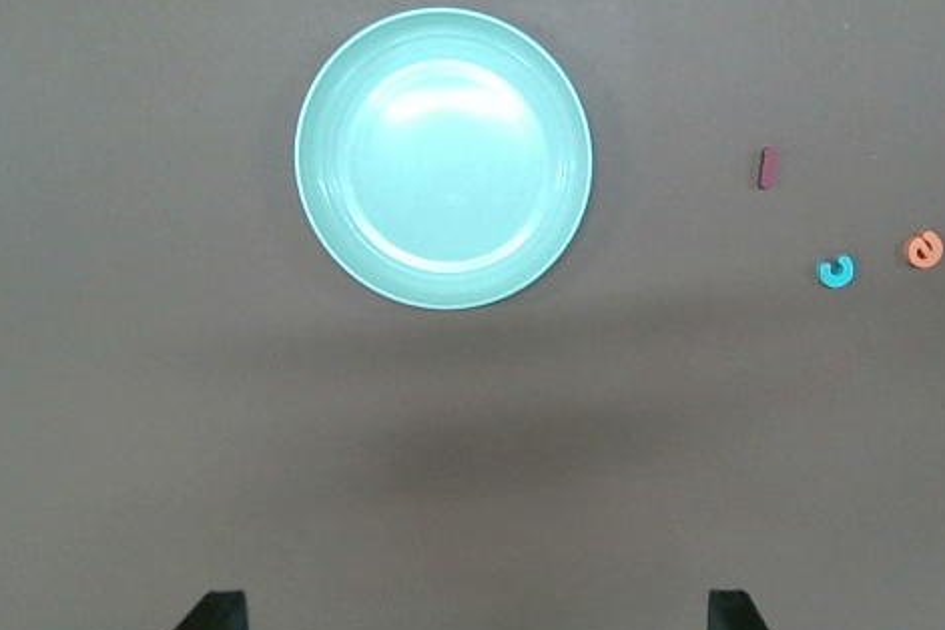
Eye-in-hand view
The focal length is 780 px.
Q: How much further along its pointing direction must the tool tip go to reach the level of the plate located at (440, 129)? Tell me briefly.
A: The plate located at (440, 129): 0.382 m.
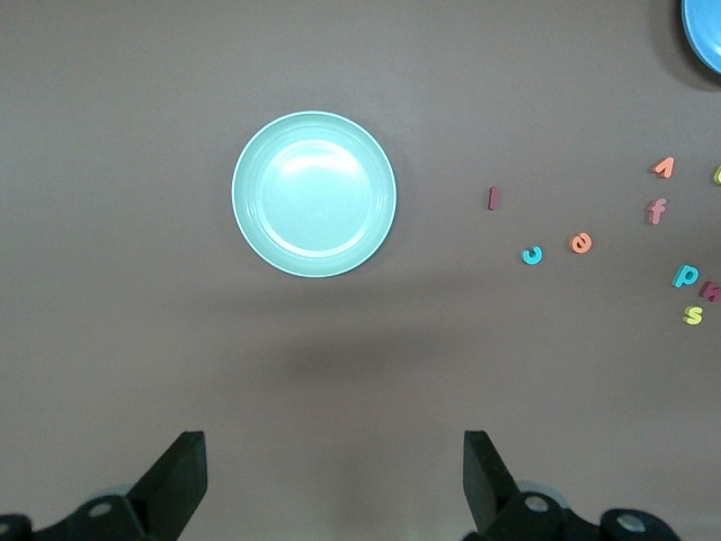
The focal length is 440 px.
Q: How much further along its pointing direction must the tool tip go to reach the level of the plate located at (313, 180)? Tell me briefly.
A: The plate located at (313, 180): 0.391 m.
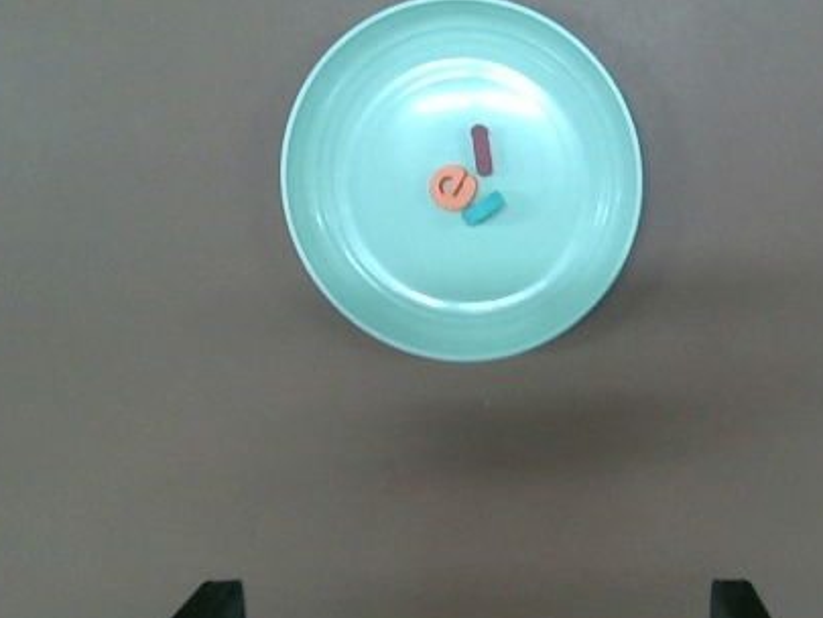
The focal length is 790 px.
Q: How much further along its pointing direction must the tool tip go to reach the level of the plate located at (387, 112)? Tell me briefly.
A: The plate: 0.290 m.
